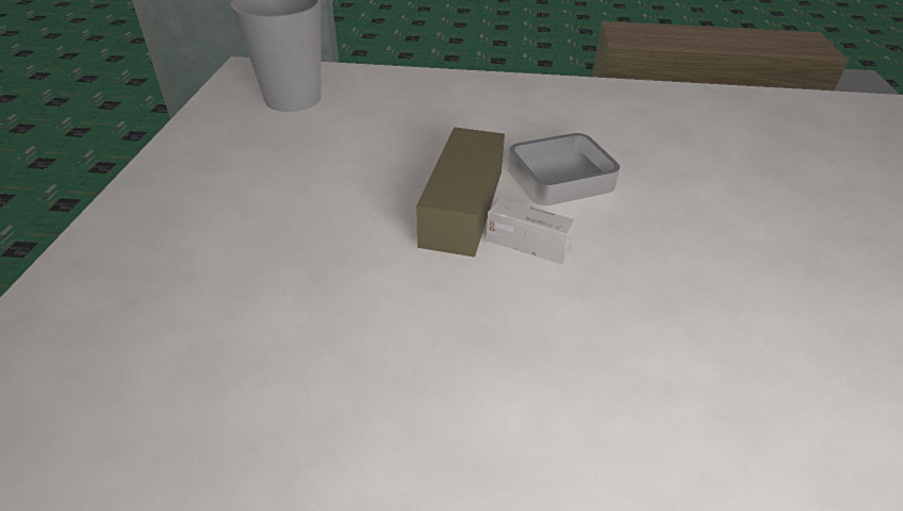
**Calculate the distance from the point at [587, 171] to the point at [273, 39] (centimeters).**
32.1 cm

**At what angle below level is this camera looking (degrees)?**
41°

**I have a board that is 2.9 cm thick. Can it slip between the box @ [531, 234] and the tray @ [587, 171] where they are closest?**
yes

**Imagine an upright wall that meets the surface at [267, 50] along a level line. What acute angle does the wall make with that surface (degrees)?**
7°

